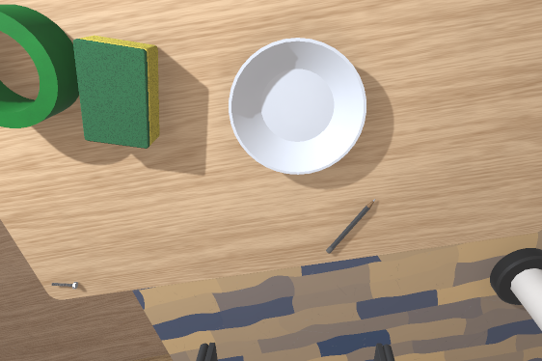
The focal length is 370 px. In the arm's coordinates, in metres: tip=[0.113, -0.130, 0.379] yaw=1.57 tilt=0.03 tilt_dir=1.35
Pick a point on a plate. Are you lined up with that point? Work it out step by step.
Plate: pixel (297, 105)
Where the gripper would land: (290, 111)
Gap right in the picture ≈ 0.008 m
Gap up in the picture ≈ 0.007 m
Picture right, in the arm's axes = (cos(yaw), sin(yaw)) = (cos(1.57), sin(1.57)) = (0.001, 1.000)
Picture up, in the arm's axes = (-sin(yaw), cos(yaw)) = (-1.000, 0.001)
Move = gap right × picture right + gap up × picture up = 0.008 × (0.001, 1.000) + 0.007 × (-1.000, 0.001) = (-0.007, 0.008) m
Goal = tip + move = (0.113, -0.130) + (-0.007, 0.008) = (0.106, -0.122) m
Length of the move = √((-0.007)² + 0.008²) = 0.011 m
Lined up (within 0.02 m)? 0.011 < 0.02, so yes
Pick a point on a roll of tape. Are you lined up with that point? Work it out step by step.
Roll of tape: pixel (47, 61)
Where the gripper would land: (290, 111)
Gap right in the picture ≈ -0.219 m
Gap up in the picture ≈ 0.058 m
Picture right, in the arm's axes = (cos(yaw), sin(yaw)) = (cos(1.57), sin(1.57)) = (0.001, 1.000)
Picture up, in the arm's axes = (-sin(yaw), cos(yaw)) = (-1.000, 0.001)
Move = gap right × picture right + gap up × picture up = -0.219 × (0.001, 1.000) + 0.058 × (-1.000, 0.001) = (-0.058, -0.219) m
Goal = tip + move = (0.113, -0.130) + (-0.058, -0.219) = (0.055, -0.349) m
Length of the move = √((-0.058)² + (-0.219)²) = 0.227 m
Lined up (within 0.02 m)? 0.227 ≥ 0.02, so no
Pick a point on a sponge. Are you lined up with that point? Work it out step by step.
Sponge: pixel (118, 91)
Where the gripper would land: (290, 111)
Gap right in the picture ≈ -0.166 m
Gap up in the picture ≈ 0.029 m
Picture right, in the arm's axes = (cos(yaw), sin(yaw)) = (cos(1.57), sin(1.57)) = (0.001, 1.000)
Picture up, in the arm's axes = (-sin(yaw), cos(yaw)) = (-1.000, 0.001)
Move = gap right × picture right + gap up × picture up = -0.166 × (0.001, 1.000) + 0.029 × (-1.000, 0.001) = (-0.029, -0.166) m
Goal = tip + move = (0.113, -0.130) + (-0.029, -0.166) = (0.084, -0.296) m
Length of the move = √((-0.029)² + (-0.166)²) = 0.169 m
Lined up (within 0.02 m)? 0.169 ≥ 0.02, so no
